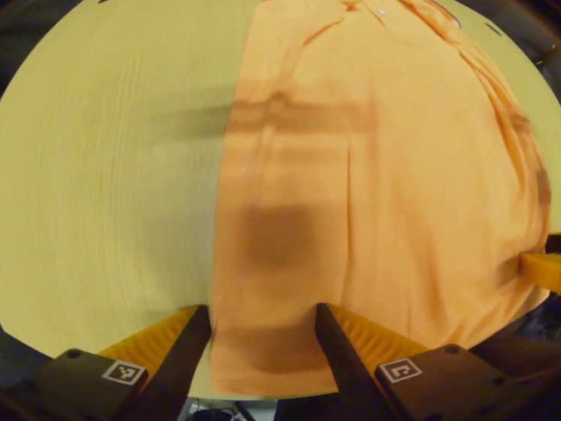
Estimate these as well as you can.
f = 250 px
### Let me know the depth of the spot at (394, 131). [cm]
15.3

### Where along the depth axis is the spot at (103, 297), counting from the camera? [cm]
12.7

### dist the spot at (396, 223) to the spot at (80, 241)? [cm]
22.3

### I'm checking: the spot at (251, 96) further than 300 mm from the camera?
No.

